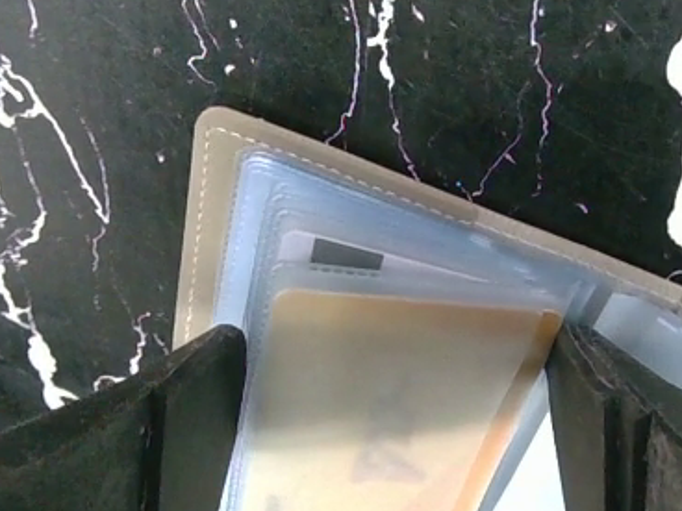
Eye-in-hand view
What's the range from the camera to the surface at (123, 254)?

7.3 in

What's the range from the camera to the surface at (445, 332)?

5.5 in

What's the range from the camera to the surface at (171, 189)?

6.7 in

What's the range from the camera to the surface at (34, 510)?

2.8 in

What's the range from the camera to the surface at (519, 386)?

5.7 in

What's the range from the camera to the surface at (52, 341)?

8.4 in

